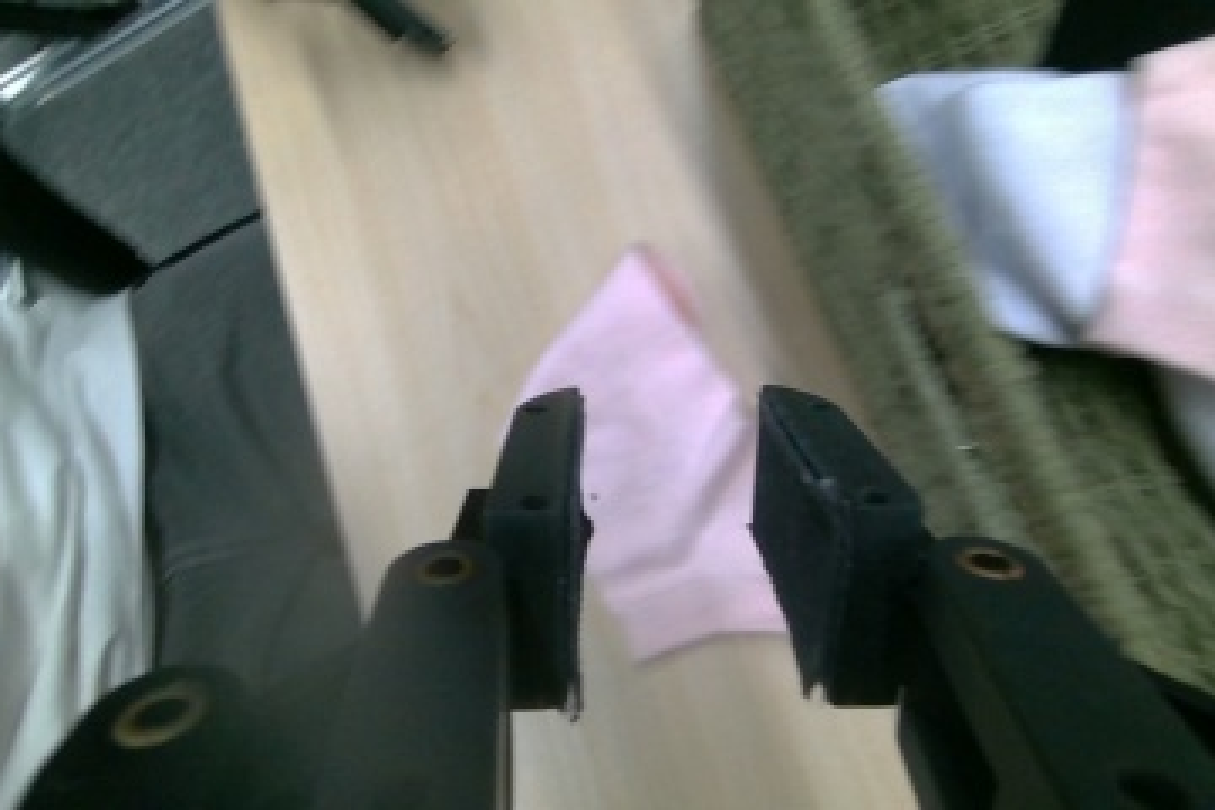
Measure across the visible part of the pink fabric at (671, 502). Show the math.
True size ≈ 12.6 cm
Edges: (598, 296), (718, 632)
Apparent size = √((718 − 598)² + (632 − 296)²) = 357 px
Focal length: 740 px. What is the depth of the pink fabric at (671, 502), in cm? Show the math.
Depth = focal length × true size / apparent size = 740 × 12.6 / 357 = 26.1 cm
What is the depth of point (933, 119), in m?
0.217
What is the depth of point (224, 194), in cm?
116.2
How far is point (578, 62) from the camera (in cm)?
29.1
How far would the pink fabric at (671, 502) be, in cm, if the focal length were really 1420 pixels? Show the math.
Depth = focal length × true size / apparent size = 1420 × 12.6 / 357 = 50.1 cm
